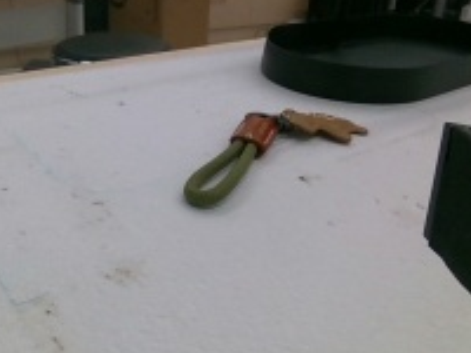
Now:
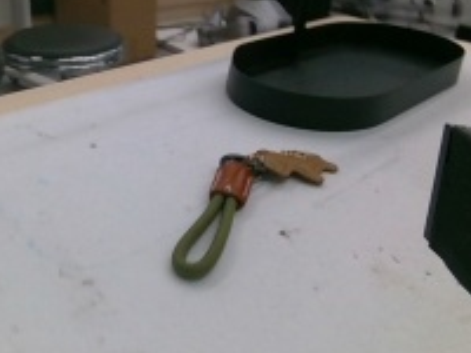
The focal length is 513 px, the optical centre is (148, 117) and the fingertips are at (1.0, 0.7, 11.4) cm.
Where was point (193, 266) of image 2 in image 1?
[204, 194]
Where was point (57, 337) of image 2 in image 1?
[61, 241]
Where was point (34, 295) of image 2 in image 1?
[44, 209]
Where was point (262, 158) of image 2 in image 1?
[288, 116]
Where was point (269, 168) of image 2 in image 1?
[294, 124]
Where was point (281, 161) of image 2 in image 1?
[308, 120]
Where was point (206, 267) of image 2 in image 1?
[217, 196]
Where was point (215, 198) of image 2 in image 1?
[235, 143]
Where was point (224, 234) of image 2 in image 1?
[240, 172]
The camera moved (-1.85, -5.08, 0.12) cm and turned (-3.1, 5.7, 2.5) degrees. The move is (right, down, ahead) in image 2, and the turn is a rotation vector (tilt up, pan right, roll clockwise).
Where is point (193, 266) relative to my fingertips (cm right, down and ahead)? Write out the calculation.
Match in image 1: (204, 194)
Lens distortion: small
Corrected for the turn = (204, 194) rotated by (3.1, -5.7, -2.5) degrees = (155, 164)
Disparity in y = 164 − 266 = -102 px
Pixels from centre = 164 − 117 = 47 px
Depth = (focal length × move down − pixels from centre × move ahead) / disparity = (513 × (-5.08) − 47 × 0.12) / (-102) = (-2606.04 − 5.64) / (-102) = -2611.68 / (-102) = 25.6 cm
Right of the camera = (x − centre x) × depth / focal length = (193 − 148) × 25.6 / 513 = 2.2 cm
Down from the camera = (y − centre y) × depth / focal length = (266 − 117) × 25.6 / 513 = 7.4 cm
Offset = (right, down, depth) − fingertips = (2.2, 7.4, 25.6) − (1.0, 0.7, 11.4) = (1.2, 6.7, 14.2) cm
Between the fingers? no
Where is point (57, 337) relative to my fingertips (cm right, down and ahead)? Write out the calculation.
Match in image 1: (61, 241)
Lens distortion: small
Corrected for the turn = (61, 241) rotated by (3.1, -5.7, -2.5) degrees = (14, 219)
Disparity in y = 219 − 337 = -118 px
Pixels from centre = 219 − 117 = 102 px
Depth = (focal length × move down − pixels from centre × move ahead) / disparity = (513 × (-5.08) − 102 × 0.12) / (-118) = (-2606.04 − 12.24) / (-118) = -2618.28 / (-118) = 22.2 cm
Right of the camera = (x − centre x) × depth / focal length = (57 − 148) × 22.2 / 513 = -3.9 cm
Down from the camera = (y − centre y) × depth / focal length = (337 − 117) × 22.2 / 513 = 9.5 cm
Offset = (right, down, depth) − fingertips = (-3.9, 9.5, 22.2) − (1.0, 0.7, 11.4) = (-4.9, 8.8, 10.8) cm
Between the fingers? no
